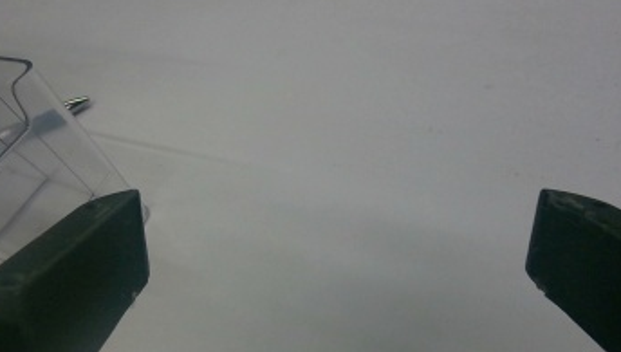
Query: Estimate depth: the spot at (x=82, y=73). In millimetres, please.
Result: 313 mm.
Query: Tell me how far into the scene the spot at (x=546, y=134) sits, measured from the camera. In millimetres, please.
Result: 222 mm.
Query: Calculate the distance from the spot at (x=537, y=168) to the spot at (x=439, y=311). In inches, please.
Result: 3.8 in.
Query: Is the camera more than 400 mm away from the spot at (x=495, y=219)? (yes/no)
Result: No.
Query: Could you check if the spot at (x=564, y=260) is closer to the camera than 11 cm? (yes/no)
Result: Yes.
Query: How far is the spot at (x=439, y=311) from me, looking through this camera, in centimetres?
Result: 17.2 cm.
